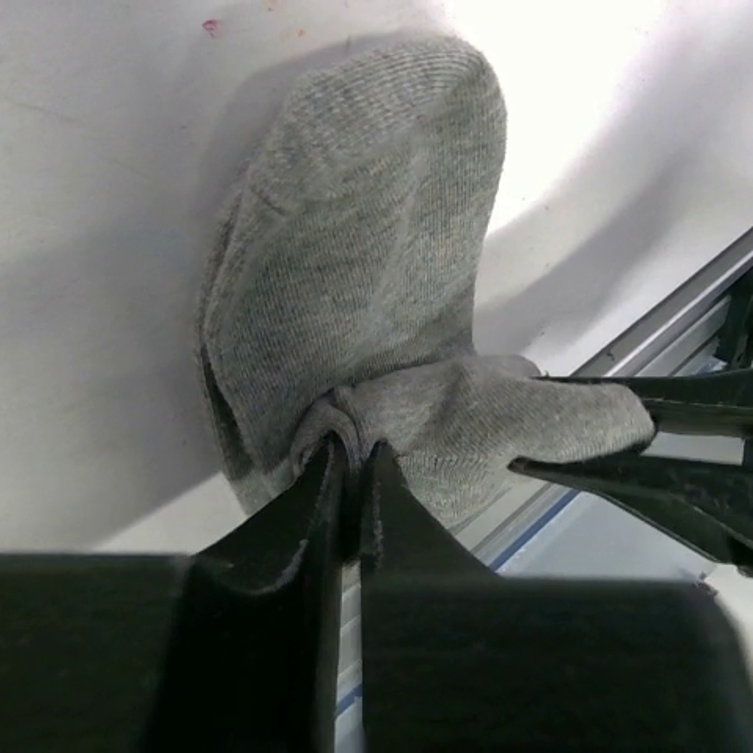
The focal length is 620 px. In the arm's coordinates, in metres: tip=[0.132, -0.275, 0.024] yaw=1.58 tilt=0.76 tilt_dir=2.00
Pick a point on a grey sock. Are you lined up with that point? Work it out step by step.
Grey sock: at (341, 297)
Where the gripper would land, going straight down: (313, 414)
Offset right in the image ~ 0.003 m
Offset up in the image ~ 0.037 m
Image right, in the arm's axes = (cos(yaw), sin(yaw)) = (cos(1.58), sin(1.58)) = (-0.009, 1.000)
Image up, in the arm's axes = (-sin(yaw), cos(yaw)) = (-1.000, -0.009)
Move = offset right * image right + offset up * image up = 0.003 * (-0.009, 1.000) + 0.037 * (-1.000, -0.009) = (-0.037, 0.003) m
New position = tip + move = (0.132, -0.275) + (-0.037, 0.003) = (0.095, -0.272) m
Length of the move = sqrt((-0.037)**2 + 0.003**2) = 0.037 m
Lined up (within 0.02 m)? 0.037 >= 0.02, so no
